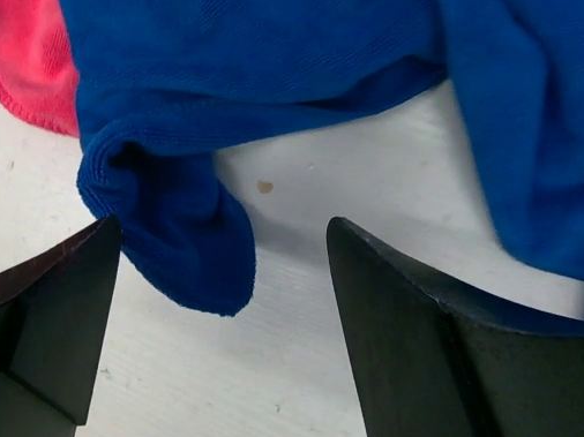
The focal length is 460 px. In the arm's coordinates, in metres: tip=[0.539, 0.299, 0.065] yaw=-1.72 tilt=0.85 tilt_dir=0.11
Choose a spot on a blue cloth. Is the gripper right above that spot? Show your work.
Blue cloth: pixel (234, 15)
Where the gripper would land: (254, 208)
Error right in the image ≈ -0.001 m
Error up in the image ≈ 0.073 m
Image right, in the arm's axes = (cos(yaw), sin(yaw)) = (cos(-1.72), sin(-1.72)) = (-0.149, -0.989)
Image up, in the arm's axes = (-sin(yaw), cos(yaw)) = (0.989, -0.149)
Move = error right * image right + error up * image up = -0.001 * (-0.149, -0.989) + 0.073 * (0.989, -0.149) = (0.072, -0.010) m
Goal = tip + move = (0.539, 0.299) + (0.072, -0.010) = (0.611, 0.289) m
Distance to move = sqrt(0.072^2 + (-0.010)^2) = 0.073 m
Lined up (within 0.02 m)? 0.073 >= 0.02, so no
